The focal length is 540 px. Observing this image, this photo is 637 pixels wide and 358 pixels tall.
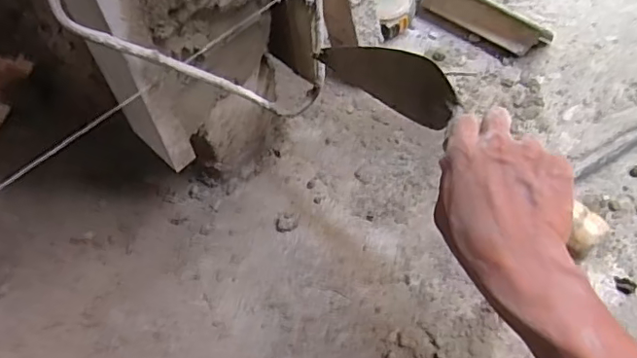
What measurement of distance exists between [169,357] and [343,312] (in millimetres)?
184

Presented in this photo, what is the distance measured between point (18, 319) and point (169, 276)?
15.9 cm

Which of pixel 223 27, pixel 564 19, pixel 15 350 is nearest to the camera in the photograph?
pixel 223 27

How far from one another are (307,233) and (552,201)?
0.32 meters

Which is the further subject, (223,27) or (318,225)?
(318,225)

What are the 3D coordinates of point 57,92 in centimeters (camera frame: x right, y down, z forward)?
(-32.1, -10.5, 67.7)

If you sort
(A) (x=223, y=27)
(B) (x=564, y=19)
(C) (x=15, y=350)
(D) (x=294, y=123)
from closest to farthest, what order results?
1. (A) (x=223, y=27)
2. (C) (x=15, y=350)
3. (D) (x=294, y=123)
4. (B) (x=564, y=19)

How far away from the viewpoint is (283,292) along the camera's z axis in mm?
582

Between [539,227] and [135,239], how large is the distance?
443 millimetres

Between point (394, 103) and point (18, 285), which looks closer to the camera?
point (394, 103)

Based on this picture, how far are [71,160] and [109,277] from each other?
15.8cm

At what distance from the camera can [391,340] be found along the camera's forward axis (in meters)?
0.55

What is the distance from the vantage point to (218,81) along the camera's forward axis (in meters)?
0.46

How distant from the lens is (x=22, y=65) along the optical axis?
704 mm

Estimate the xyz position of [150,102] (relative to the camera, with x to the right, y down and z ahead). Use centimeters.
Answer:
(-14.2, -6.4, 46.4)

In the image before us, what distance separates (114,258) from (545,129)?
533 mm

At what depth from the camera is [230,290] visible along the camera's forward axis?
1.905ft

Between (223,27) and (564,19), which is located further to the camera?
(564,19)

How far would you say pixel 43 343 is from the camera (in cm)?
55.2

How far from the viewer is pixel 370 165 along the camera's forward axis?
0.66m

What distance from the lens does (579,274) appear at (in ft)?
1.02

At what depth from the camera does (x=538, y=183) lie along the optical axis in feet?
1.09

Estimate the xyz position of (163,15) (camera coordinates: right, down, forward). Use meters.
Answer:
(-0.116, -0.123, 0.415)
